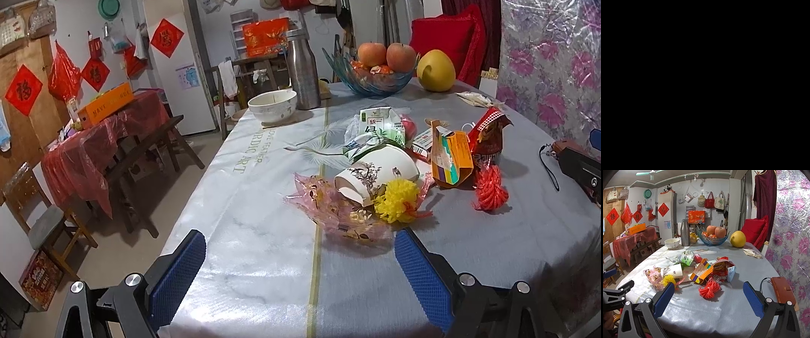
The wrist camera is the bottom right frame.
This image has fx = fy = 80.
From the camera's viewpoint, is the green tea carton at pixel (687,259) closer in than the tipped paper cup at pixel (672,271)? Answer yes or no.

no

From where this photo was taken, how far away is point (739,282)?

28.8 cm

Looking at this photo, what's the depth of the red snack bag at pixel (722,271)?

26.4 cm

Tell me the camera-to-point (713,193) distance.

197.8 cm

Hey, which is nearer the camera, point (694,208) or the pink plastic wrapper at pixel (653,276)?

the pink plastic wrapper at pixel (653,276)

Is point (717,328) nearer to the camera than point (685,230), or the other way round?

point (717,328)

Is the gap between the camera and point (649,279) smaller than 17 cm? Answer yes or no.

no

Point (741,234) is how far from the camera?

57.6 cm

